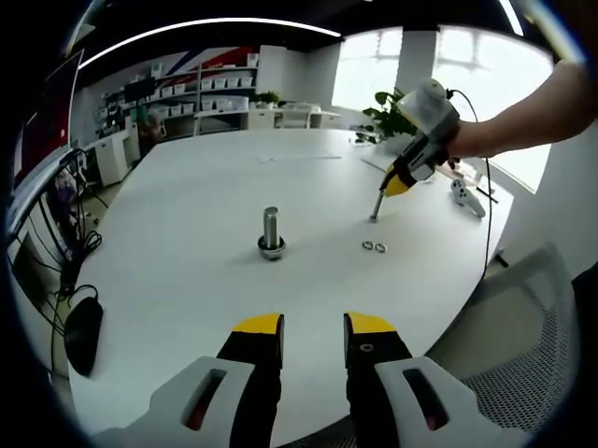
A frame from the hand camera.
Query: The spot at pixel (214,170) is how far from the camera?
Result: 48.0 centimeters
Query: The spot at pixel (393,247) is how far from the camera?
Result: 30.5 centimeters
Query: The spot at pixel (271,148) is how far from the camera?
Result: 68.1 centimeters
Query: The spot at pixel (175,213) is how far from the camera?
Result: 31.1 centimeters
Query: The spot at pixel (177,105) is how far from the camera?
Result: 330.9 centimeters
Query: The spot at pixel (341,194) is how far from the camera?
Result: 43.5 centimeters
